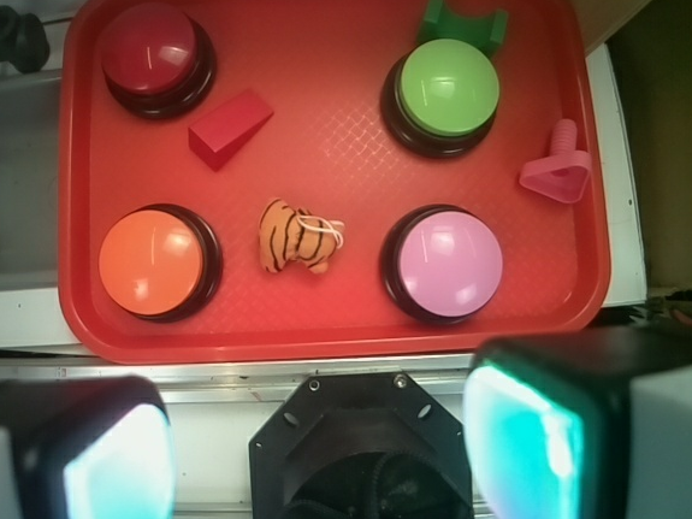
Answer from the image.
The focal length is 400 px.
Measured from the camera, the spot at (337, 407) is 27.5 cm away.
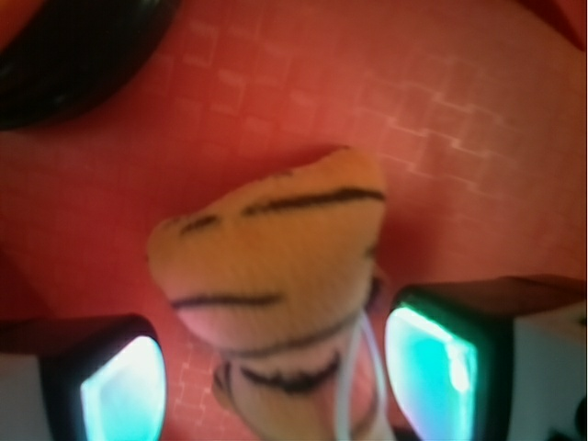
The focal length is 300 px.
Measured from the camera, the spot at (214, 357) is 9.1 cm away.
